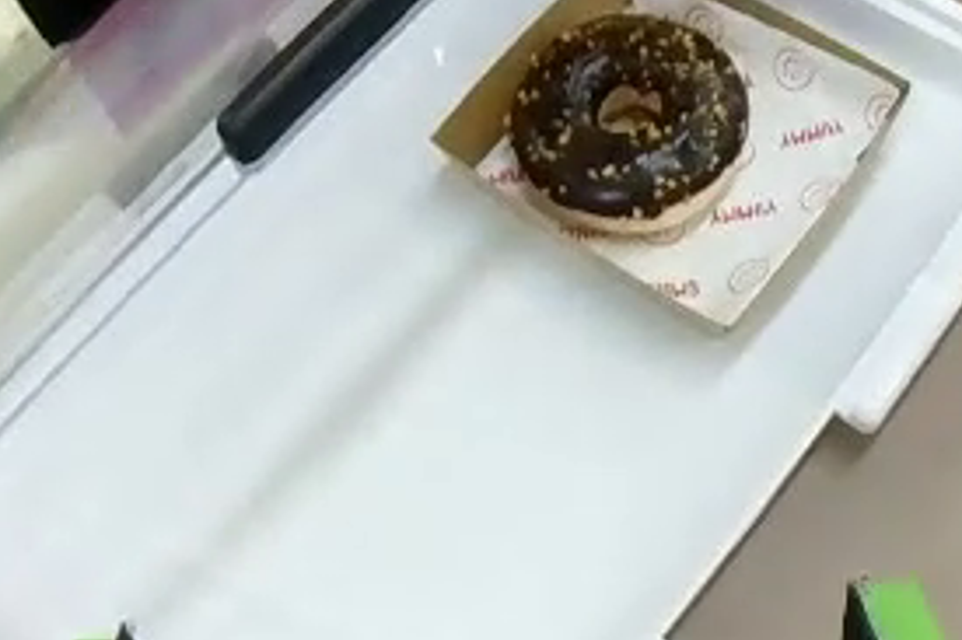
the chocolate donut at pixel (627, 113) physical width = 0.091 m.
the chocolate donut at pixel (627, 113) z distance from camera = 0.488 m.
